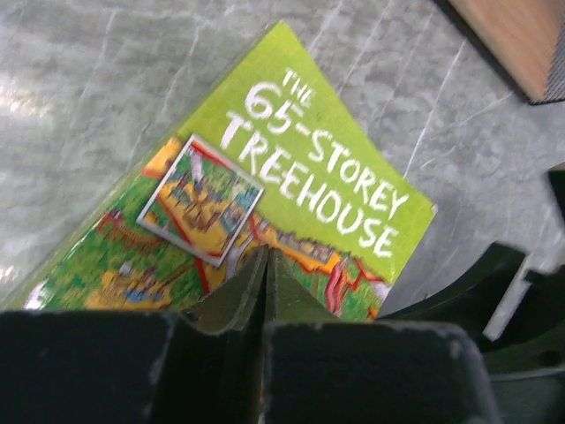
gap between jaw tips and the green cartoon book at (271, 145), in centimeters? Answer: Approx. 4.7 cm.
